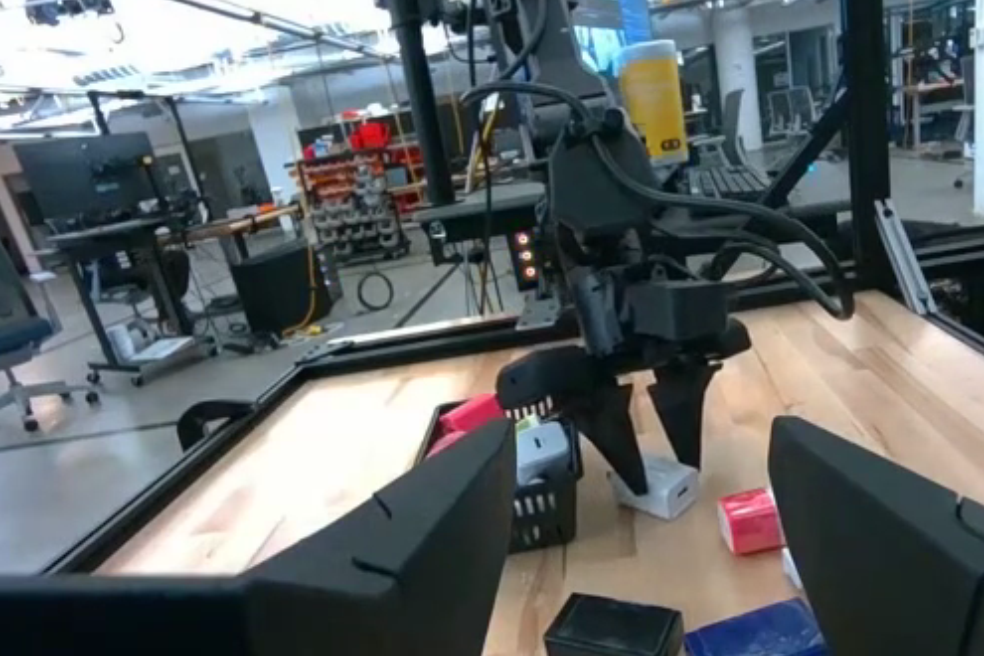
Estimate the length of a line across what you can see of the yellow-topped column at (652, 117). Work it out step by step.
True size: about 20.6 cm
Edge pixels: (644, 43), (658, 163)
Size in pixels = sqrt((658 - 644)^2 + (163 - 43)^2) = 121 px
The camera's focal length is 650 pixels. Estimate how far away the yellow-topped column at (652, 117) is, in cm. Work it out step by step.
Depth = focal length * true size / size in pixels = 650 * 20.6 / 121 = 110.7 cm
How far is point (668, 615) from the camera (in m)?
0.306
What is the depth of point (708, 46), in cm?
403.6
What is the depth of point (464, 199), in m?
1.122
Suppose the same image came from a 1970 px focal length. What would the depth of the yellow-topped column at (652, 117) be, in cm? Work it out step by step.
Depth = focal length * true size / size in pixels = 1970 * 20.6 / 121 = 335.4 cm
